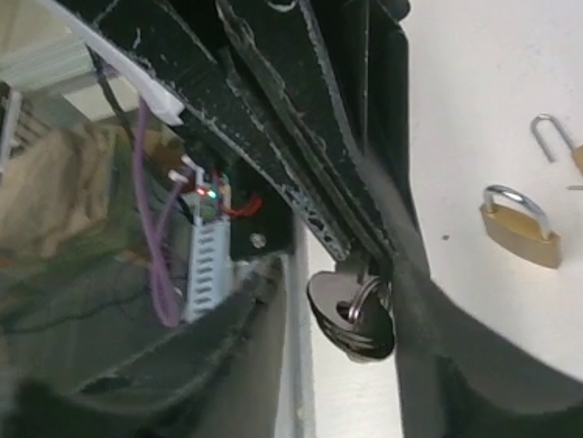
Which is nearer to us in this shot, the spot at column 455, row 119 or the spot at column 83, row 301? The spot at column 455, row 119
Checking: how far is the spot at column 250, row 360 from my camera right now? 8.6 centimeters
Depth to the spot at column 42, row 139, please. 107.4 centimeters
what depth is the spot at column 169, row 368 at 8.2 centimeters
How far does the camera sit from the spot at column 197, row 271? 63.4 centimeters
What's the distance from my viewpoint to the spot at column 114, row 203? 100.4 centimeters
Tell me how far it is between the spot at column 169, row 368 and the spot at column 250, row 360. 1.1 centimeters
